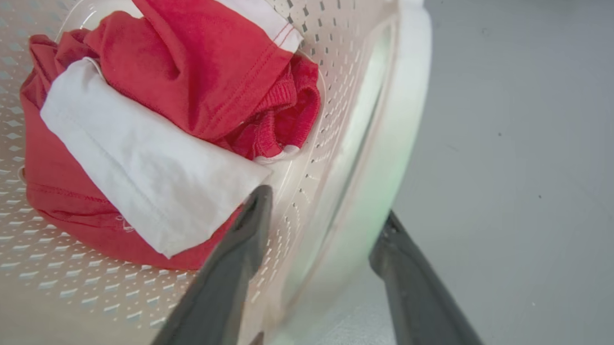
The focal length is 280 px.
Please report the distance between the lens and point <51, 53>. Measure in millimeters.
About 197 mm.

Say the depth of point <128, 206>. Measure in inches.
About 7.1 in.

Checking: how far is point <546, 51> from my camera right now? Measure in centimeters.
About 24.4 cm.

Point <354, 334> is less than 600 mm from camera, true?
Yes.

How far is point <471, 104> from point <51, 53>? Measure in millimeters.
About 338 mm.

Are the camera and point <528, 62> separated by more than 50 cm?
No.

